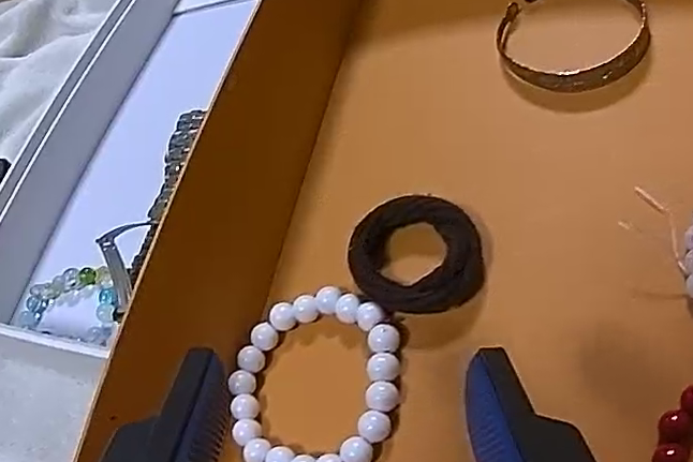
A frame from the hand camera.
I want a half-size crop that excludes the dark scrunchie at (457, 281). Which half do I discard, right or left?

right

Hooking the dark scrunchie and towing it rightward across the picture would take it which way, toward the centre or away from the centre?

away from the centre

